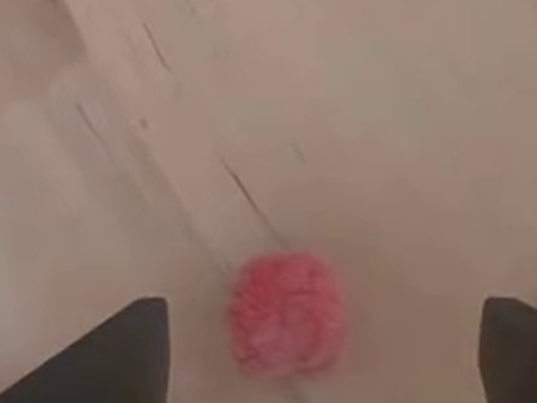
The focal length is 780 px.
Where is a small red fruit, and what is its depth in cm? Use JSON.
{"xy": [286, 313], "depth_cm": 17.6}
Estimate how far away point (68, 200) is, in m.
0.185
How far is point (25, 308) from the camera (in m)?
0.185
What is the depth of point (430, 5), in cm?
17.9
